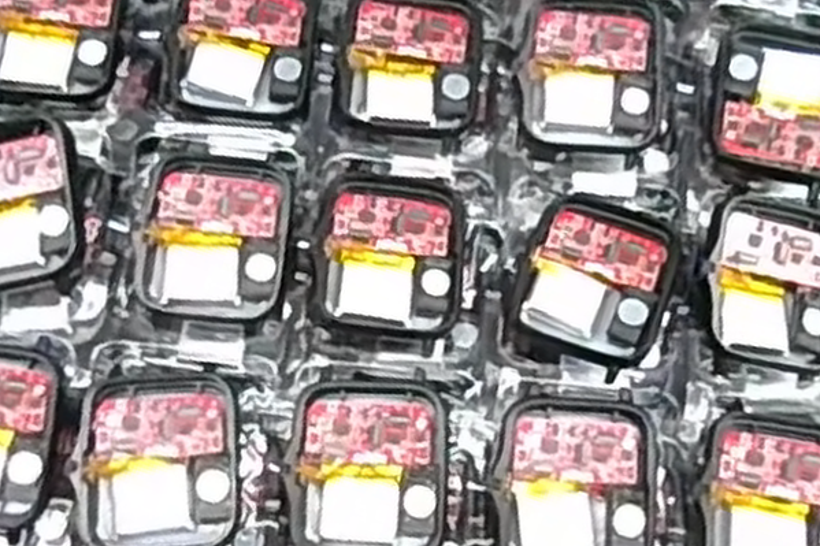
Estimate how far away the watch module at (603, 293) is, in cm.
27.2
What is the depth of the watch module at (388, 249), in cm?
27.1
